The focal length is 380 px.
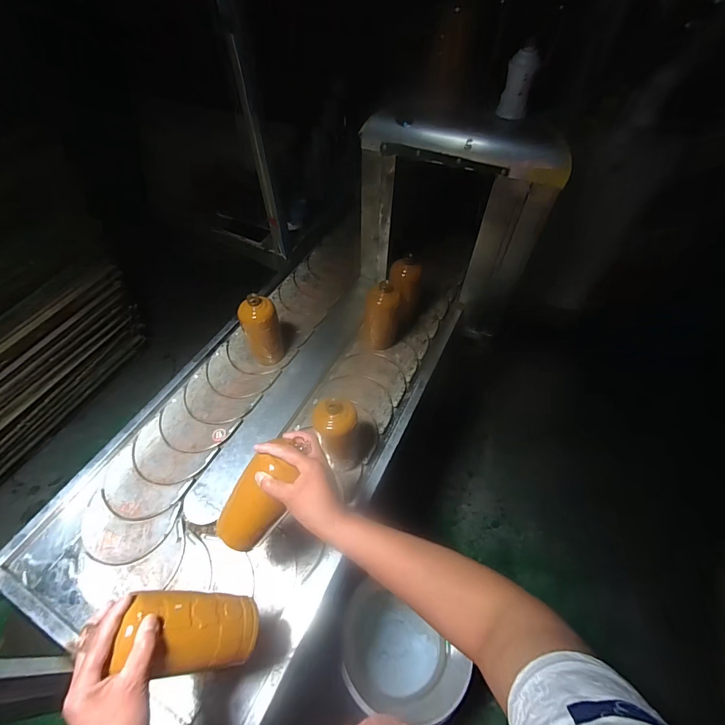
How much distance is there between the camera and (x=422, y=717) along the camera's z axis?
102.0 centimetres

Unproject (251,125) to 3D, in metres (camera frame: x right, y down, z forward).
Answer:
(-0.276, -0.585, 0.917)

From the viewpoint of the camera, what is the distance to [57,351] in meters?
1.412

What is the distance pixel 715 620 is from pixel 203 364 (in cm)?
151.5

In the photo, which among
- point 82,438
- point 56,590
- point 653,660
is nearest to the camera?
point 56,590

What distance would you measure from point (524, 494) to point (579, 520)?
0.608ft

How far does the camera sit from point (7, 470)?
1385 millimetres

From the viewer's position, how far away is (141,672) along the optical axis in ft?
1.210

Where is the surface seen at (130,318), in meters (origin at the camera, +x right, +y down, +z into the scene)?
(-1.035, -0.195, 1.645)

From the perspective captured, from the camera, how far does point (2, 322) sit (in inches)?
48.55

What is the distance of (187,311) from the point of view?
5.800 feet

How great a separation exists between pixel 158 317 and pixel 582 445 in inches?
72.28

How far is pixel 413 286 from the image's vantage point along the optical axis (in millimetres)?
959

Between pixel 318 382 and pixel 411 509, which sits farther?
pixel 411 509

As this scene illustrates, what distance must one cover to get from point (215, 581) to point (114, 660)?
283 mm

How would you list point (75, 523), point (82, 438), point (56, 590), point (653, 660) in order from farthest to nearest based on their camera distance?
point (82, 438) → point (653, 660) → point (75, 523) → point (56, 590)

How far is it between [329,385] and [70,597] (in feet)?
1.993

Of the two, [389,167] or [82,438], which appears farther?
[82,438]

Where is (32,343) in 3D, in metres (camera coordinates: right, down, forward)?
(-1.191, -0.068, 1.323)

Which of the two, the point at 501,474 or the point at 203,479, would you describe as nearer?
the point at 203,479

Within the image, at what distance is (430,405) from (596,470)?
0.597m

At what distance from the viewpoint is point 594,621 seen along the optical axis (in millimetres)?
1234

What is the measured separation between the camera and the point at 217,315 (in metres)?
1.816
